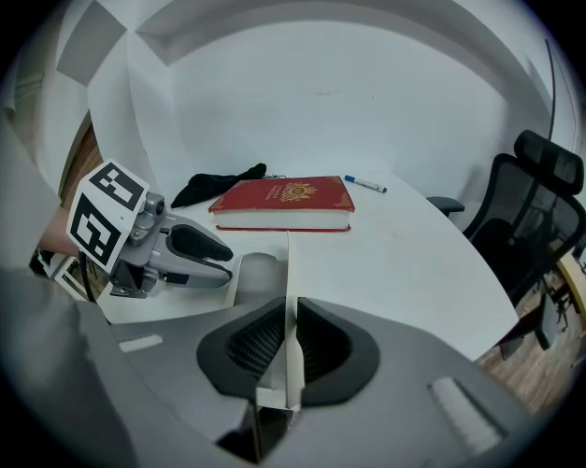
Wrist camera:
**Question:** From this vantage point, how far off is pixel (277, 141)?
1: 44 centimetres
2: 30 centimetres
**Answer:** 1

**Question:** pixel (307, 194) or pixel (411, 144) nearer to camera
1: pixel (307, 194)
2: pixel (411, 144)
**Answer:** 1

**Question:** When you look at this photo, can you tell me which of the two, pixel (400, 276) or pixel (283, 166), is positioned farther away from the camera that took it?
1: pixel (400, 276)
2: pixel (283, 166)
**Answer:** 2

**Question:** Is it the case that pixel (394, 152) lies farther from the camera than pixel (239, 267)?
1: Yes
2: No
**Answer:** 1

**Question:** How far from pixel (411, 144) is pixel (283, 166)?
1: 198 centimetres
2: 100 centimetres
3: 50 centimetres
**Answer:** 3

**Question:** Find the distance between pixel (277, 141) and pixel (239, 267).
1: 67 centimetres
2: 29 centimetres
3: 44 centimetres
4: 102 centimetres
**Answer:** 3

